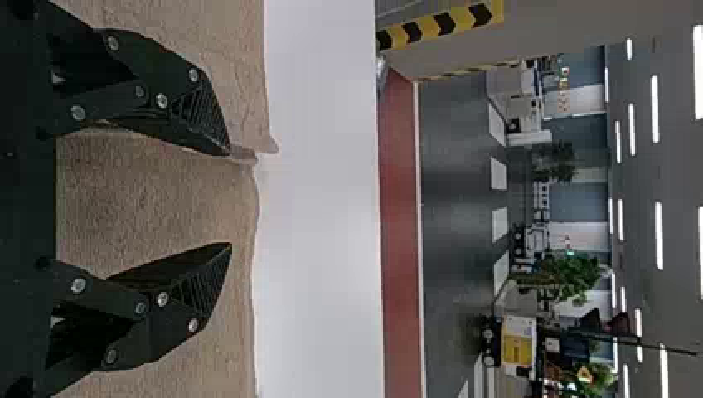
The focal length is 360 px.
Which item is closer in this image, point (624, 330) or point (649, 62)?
point (624, 330)

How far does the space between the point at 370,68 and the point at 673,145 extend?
7459 millimetres

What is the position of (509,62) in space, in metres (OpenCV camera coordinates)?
(1.048, -0.928, 2.452)

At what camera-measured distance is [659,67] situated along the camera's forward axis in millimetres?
6500

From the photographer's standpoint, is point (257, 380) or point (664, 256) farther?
point (664, 256)

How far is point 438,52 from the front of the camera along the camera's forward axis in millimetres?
2270

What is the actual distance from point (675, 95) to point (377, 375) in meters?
7.535

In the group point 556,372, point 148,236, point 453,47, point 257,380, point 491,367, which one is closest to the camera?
point 148,236

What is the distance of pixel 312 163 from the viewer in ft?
1.201

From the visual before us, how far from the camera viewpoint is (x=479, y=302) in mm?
5128

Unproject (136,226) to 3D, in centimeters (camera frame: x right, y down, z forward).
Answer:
(-12.6, 1.7, 20.5)

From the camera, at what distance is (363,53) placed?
0.466 metres

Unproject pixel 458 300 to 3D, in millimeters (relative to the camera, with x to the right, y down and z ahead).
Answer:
(1163, 1186, 4116)

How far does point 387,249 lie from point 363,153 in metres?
2.142

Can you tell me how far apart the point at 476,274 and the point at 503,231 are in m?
2.596

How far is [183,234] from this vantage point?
23.0 cm

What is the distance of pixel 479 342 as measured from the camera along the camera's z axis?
5.014 meters

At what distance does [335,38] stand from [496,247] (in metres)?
6.683

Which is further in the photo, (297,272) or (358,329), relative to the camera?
(358,329)

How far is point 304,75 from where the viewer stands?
1.167ft

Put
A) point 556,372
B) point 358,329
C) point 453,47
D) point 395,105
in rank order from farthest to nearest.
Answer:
point 556,372, point 395,105, point 453,47, point 358,329

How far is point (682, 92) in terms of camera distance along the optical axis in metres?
5.446

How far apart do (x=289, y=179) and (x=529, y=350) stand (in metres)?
5.350
